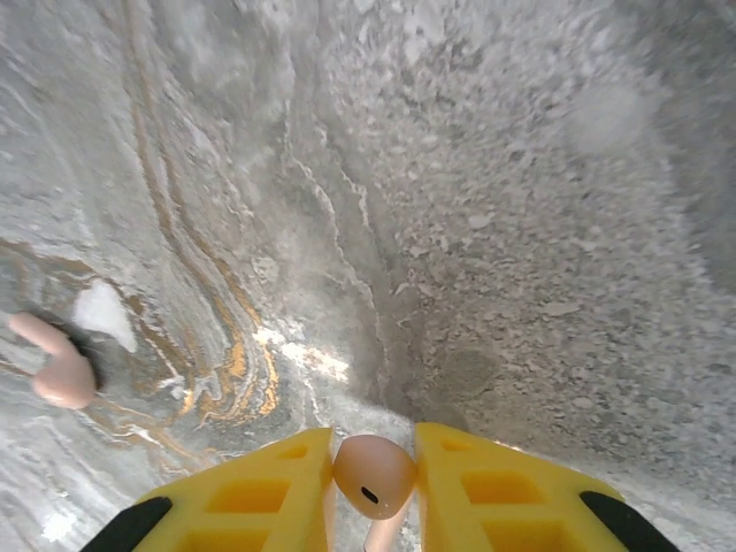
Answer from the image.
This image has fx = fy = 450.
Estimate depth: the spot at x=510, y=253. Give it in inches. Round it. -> approximately 3 inches
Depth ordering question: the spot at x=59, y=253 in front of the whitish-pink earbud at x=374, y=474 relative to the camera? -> no
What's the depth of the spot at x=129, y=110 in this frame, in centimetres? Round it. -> approximately 10 centimetres
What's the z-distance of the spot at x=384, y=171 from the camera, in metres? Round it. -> approximately 0.09 metres
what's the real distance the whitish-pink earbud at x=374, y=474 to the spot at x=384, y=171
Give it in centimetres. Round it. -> approximately 6 centimetres
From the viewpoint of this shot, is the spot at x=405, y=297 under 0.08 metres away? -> no
